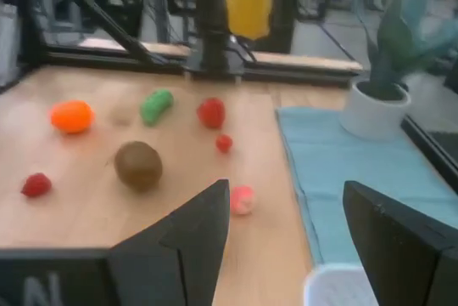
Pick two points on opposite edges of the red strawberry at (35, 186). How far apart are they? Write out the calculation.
Physical size ~ 2.4 cm
Edges: (31, 175), (39, 195)
Size in pixels = sqrt((39 - 31)**2 + (195 - 175)**2) = 22 px
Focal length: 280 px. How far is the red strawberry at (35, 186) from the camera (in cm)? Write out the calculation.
Depth = focal length * physical size / size in pixels = 280 * 2.4 / 22 = 30.5 cm
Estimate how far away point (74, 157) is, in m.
0.36
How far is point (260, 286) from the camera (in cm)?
25.7
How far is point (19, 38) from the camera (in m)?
0.52
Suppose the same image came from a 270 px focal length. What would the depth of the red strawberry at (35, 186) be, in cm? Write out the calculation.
Depth = focal length * physical size / size in pixels = 270 * 2.4 / 22 = 29.5 cm
